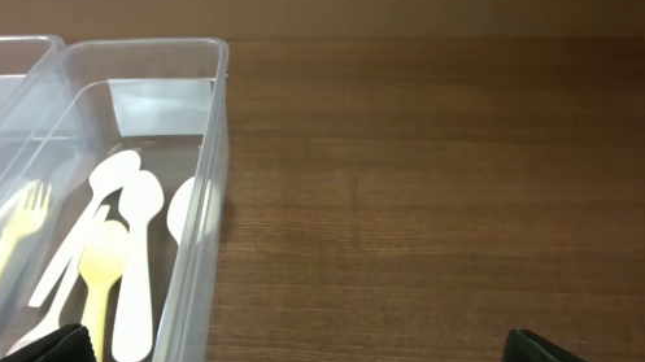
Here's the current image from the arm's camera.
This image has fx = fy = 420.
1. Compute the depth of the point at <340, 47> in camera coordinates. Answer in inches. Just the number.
22.5
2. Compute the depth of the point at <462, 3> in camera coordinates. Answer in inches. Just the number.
22.8
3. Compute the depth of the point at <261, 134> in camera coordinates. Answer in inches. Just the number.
16.2
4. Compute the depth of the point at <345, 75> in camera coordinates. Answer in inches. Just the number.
20.1
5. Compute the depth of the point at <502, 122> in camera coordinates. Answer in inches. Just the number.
17.5
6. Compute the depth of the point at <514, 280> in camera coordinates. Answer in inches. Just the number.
11.4
